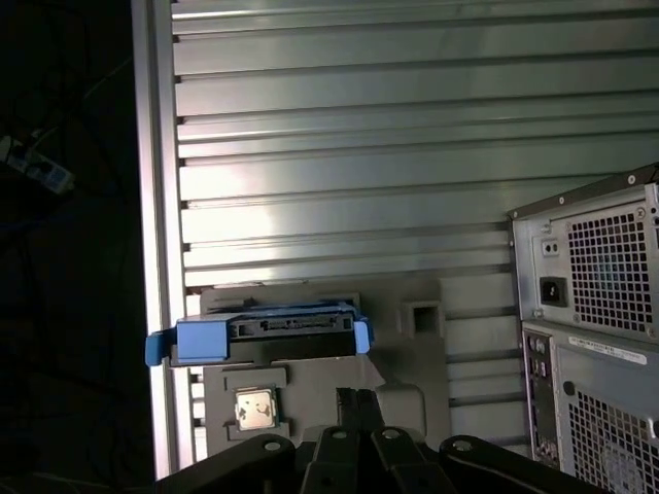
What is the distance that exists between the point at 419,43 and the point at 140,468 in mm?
1303

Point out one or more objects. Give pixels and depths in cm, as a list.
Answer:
- processor chip (254, 409): 34.7 cm
- fixture plate (412, 360): 36.7 cm
- disk (263, 331): 21.7 cm

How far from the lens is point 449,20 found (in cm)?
38.9

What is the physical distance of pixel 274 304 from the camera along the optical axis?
366mm

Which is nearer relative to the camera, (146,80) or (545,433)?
(545,433)

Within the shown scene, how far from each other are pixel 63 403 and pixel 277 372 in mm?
1140

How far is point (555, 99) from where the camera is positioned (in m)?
0.39

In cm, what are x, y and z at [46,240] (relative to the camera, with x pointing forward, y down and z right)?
(118.0, -3.6, -82.8)

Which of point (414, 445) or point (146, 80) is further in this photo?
point (146, 80)

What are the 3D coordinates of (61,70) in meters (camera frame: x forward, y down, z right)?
(1.213, -0.549, -0.809)

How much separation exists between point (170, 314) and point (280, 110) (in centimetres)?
21.5

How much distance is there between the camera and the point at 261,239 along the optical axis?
375 mm

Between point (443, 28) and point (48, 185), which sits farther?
point (48, 185)

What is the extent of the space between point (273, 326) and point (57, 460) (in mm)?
1331

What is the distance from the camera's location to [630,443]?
24.3cm

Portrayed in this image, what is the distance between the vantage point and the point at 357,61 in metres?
0.39

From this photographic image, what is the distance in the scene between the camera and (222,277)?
1.222 feet

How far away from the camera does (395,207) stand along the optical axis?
0.38 meters
